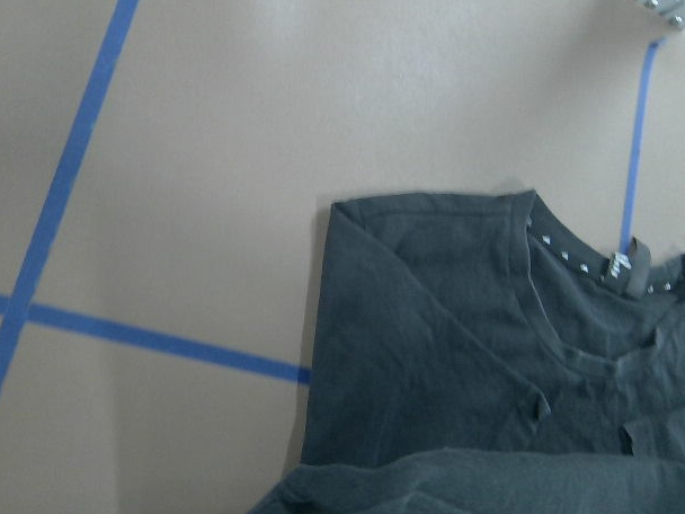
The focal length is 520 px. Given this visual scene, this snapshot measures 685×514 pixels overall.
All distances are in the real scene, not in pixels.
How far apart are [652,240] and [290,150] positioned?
0.320 metres

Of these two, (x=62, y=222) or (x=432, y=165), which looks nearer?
(x=62, y=222)

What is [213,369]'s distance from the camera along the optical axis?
0.949ft

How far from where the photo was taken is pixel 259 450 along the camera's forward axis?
11.57 inches

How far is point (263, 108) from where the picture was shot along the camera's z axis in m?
0.318

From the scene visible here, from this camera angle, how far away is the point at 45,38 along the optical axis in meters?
0.275

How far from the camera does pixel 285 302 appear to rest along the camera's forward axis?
1.016ft

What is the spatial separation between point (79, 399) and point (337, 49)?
10.12 inches

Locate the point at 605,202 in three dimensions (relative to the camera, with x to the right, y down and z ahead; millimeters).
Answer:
(211, -44, 424)

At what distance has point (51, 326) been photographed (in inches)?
10.27

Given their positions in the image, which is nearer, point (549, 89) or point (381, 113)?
point (381, 113)

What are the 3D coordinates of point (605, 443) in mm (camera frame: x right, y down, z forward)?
(200, 142, 397)

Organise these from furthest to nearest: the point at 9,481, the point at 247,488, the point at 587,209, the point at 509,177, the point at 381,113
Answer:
the point at 587,209, the point at 509,177, the point at 381,113, the point at 247,488, the point at 9,481

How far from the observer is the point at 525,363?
37.4cm

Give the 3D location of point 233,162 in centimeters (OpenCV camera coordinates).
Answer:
(-6.4, -5.5, 30.7)

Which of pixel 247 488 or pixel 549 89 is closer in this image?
pixel 247 488

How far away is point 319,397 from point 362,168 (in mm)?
146

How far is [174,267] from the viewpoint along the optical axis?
0.287 m

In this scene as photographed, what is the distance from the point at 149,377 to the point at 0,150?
13.7 centimetres

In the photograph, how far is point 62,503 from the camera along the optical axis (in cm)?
25.4

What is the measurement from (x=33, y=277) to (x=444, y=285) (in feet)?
0.794

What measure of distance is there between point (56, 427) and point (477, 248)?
0.902ft

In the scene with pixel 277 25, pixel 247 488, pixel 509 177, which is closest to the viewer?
pixel 247 488
